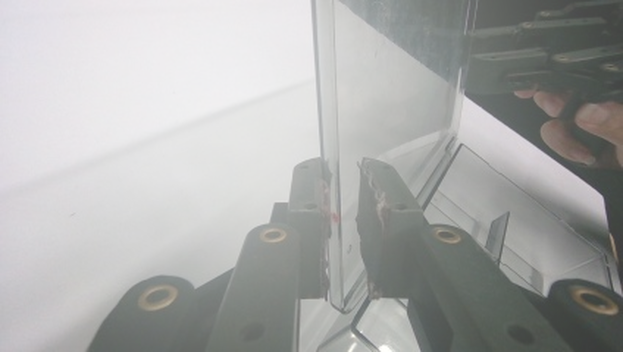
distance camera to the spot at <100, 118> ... 7.0 inches
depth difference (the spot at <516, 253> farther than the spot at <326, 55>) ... 6.5 inches
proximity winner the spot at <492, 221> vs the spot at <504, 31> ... The spot at <504, 31>
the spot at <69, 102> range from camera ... 7.0 inches
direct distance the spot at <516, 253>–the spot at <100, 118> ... 11.8 inches
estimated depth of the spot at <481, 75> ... 7.7 inches
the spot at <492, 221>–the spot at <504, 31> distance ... 5.4 inches
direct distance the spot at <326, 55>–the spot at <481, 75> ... 6.2 inches
